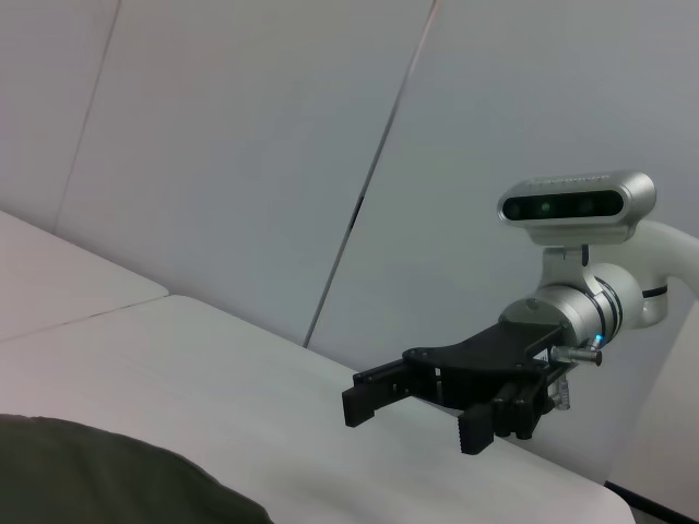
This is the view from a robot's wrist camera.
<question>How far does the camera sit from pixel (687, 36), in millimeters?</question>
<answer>702 millimeters from the camera.</answer>
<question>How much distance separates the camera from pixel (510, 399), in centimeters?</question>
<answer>It's 36.3 centimeters away.</answer>
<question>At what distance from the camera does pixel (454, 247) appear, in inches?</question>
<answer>31.0 inches or so.</answer>
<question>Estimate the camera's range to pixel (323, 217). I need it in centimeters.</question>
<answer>Somewhere near 82.0 centimeters.</answer>
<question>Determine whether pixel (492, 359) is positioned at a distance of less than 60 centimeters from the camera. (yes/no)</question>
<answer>Yes</answer>
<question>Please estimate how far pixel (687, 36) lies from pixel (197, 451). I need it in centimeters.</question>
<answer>About 63.7 centimeters, straight-line.</answer>
